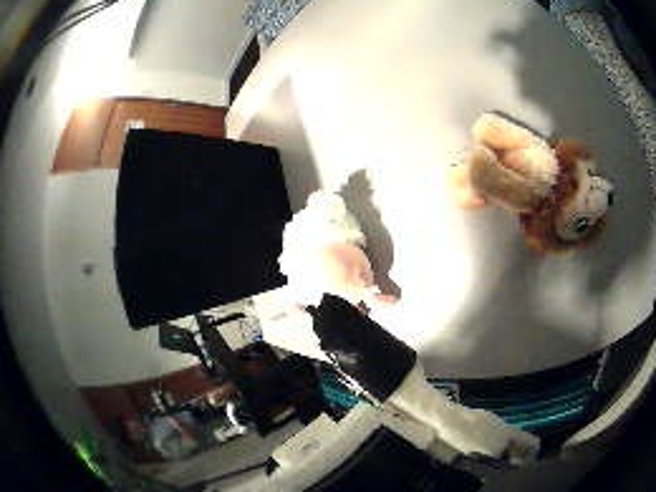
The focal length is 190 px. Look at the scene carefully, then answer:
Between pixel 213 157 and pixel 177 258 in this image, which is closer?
pixel 177 258

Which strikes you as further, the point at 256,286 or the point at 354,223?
the point at 256,286

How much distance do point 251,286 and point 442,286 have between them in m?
0.251

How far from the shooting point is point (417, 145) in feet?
0.590

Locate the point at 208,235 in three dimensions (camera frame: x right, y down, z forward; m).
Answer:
(-0.167, -0.011, 0.241)

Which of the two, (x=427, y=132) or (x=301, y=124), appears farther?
(x=301, y=124)

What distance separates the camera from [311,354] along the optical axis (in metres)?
0.385

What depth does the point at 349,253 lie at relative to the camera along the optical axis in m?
0.200

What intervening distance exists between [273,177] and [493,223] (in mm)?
344

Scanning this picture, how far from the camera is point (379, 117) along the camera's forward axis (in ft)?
0.664

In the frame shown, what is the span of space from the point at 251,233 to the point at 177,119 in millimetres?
3521

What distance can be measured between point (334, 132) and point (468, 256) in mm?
245

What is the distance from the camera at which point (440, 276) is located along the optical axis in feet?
0.621

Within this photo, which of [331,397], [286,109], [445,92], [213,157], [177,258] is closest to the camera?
[445,92]

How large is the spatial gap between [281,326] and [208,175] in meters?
0.373

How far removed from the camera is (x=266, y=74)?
1.223ft

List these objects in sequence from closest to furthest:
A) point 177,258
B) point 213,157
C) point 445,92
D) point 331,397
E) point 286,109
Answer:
point 445,92 → point 177,258 → point 213,157 → point 286,109 → point 331,397

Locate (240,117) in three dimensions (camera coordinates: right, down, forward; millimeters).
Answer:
(-282, -397, 489)

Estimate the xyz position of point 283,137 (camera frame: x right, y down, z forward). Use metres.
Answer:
(-0.092, -0.217, 0.344)

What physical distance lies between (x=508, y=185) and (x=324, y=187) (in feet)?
0.792

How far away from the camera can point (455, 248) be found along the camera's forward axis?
0.174 m

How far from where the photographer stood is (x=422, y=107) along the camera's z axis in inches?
6.47

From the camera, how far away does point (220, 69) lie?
2.758 metres
